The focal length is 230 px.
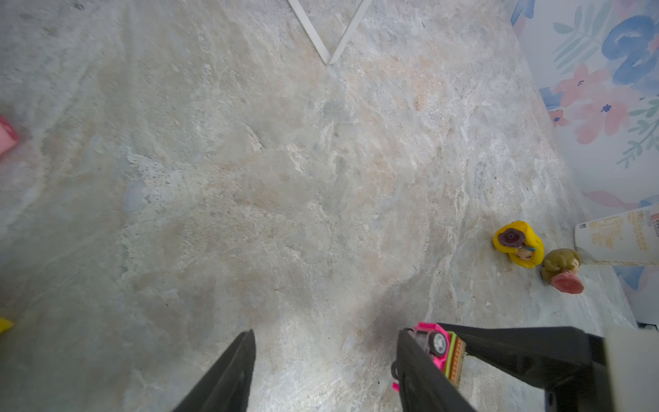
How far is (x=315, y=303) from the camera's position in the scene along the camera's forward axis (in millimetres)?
180

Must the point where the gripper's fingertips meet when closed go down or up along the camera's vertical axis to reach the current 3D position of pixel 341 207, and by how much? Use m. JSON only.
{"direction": "up", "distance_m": 0.054}

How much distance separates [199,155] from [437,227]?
0.785 feet

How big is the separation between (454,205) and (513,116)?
0.834 feet

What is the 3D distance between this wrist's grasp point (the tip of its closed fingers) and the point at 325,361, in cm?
9.5

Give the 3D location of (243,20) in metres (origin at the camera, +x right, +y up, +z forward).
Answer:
(-0.075, 0.165, 0.213)

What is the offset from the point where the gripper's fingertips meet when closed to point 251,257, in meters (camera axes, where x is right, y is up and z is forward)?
(-0.052, 0.019, 0.074)

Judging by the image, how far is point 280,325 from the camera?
0.166 meters

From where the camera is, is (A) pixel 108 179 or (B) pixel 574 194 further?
(B) pixel 574 194

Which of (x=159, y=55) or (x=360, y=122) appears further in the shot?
(x=360, y=122)

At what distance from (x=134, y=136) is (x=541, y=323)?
46.3 cm

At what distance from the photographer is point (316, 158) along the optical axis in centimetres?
21.1

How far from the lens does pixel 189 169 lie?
16.5cm

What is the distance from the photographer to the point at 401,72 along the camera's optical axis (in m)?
0.293

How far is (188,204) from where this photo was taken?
0.522 ft

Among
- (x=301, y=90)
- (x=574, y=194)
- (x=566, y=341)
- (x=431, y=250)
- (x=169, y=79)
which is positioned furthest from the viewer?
(x=574, y=194)

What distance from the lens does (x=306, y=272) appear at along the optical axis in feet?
0.598

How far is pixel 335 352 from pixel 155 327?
122 millimetres

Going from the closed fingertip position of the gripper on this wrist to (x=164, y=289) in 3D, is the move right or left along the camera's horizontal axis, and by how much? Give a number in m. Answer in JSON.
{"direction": "left", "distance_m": 0.098}

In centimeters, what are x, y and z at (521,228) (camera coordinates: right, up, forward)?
(22.5, -1.9, 26.2)

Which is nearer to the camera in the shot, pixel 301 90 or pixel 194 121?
pixel 194 121

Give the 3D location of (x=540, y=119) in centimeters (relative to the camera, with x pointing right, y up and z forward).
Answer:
(41.3, 16.3, 43.9)

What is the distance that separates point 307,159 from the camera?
206mm

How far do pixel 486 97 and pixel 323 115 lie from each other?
12.26 inches

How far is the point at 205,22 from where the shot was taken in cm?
19.6

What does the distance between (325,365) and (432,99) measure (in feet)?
1.042

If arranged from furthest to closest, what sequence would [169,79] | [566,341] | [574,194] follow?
[574,194] → [169,79] → [566,341]
